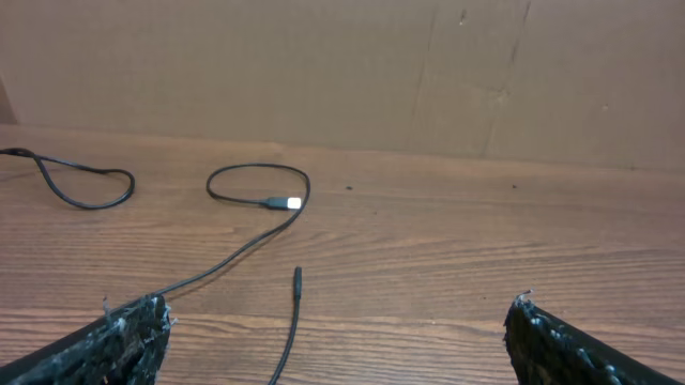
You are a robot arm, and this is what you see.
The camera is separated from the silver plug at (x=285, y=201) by 43.9 cm.
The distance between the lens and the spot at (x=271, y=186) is 48.2 cm.
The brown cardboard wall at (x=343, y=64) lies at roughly 55.9 cm from the camera.
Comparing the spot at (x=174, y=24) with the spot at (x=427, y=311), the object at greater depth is the spot at (x=174, y=24).
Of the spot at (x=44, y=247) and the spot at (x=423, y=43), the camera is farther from the spot at (x=423, y=43).
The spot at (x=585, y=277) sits 37.7 cm from the camera.
